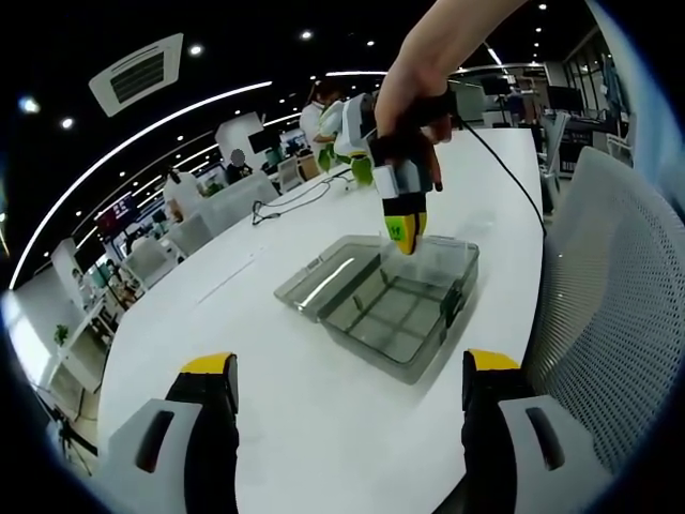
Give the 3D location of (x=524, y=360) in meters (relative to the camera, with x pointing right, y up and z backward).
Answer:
(0.160, -0.094, -0.142)

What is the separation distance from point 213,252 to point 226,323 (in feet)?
1.810

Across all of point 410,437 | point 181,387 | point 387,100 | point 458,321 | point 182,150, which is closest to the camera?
point 181,387

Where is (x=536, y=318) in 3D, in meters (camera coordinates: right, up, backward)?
(0.198, -0.066, -0.170)

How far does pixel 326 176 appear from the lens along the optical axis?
1204mm

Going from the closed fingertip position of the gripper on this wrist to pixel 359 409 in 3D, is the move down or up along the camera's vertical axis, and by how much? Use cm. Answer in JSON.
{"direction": "down", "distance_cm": 7.7}

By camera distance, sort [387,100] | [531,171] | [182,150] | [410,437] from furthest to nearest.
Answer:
[182,150]
[531,171]
[387,100]
[410,437]

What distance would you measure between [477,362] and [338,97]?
1.781 m

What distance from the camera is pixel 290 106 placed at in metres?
4.733

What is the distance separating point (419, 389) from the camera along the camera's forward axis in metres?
0.165

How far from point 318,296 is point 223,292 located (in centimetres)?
29.6

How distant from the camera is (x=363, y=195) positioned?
2.189 feet

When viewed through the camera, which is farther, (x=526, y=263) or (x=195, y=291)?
(x=195, y=291)

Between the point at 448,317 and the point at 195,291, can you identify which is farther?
the point at 195,291

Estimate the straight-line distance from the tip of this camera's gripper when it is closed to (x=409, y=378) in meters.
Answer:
0.088

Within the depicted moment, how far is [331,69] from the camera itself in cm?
387.5

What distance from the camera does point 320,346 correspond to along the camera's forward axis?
0.247 metres

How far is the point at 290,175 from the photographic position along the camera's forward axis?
2877mm

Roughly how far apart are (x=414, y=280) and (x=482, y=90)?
5.711 metres

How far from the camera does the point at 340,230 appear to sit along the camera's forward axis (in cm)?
50.1

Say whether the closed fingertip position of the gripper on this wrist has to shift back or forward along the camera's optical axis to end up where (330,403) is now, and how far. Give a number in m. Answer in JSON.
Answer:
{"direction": "forward", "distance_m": 0.065}

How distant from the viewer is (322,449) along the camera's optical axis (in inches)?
5.51

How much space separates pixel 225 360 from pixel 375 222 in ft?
1.390

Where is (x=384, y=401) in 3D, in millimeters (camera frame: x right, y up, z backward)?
(32, -127, -167)

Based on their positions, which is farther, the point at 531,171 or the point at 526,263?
the point at 531,171

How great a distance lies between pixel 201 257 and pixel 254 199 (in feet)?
1.638

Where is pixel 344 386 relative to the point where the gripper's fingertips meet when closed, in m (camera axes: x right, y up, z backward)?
(-0.008, -0.067, -0.078)
